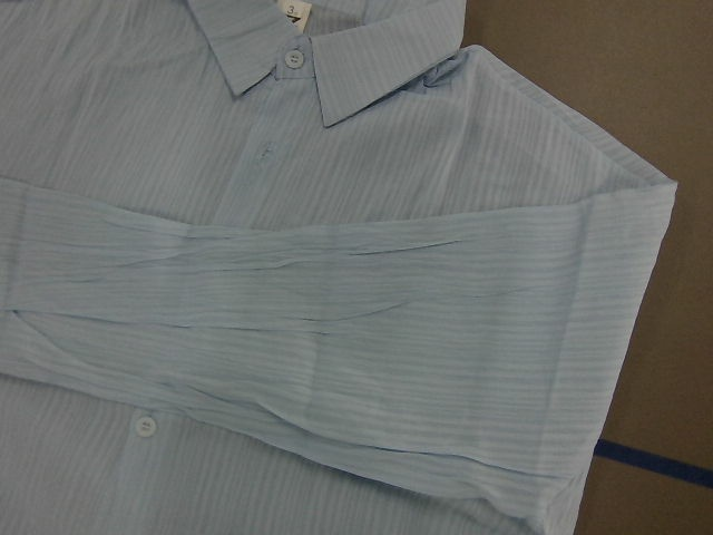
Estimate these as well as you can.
Query: Is the separation between point (467, 458) and the camera under 0.19 metres?
Result: no
Query: What's the z-distance of point (416, 222) from the camera?
Result: about 0.324 metres
Query: How far back from the lens is point (409, 472)?
Result: about 0.292 metres
Query: depth of point (67, 188)
Result: about 0.344 metres
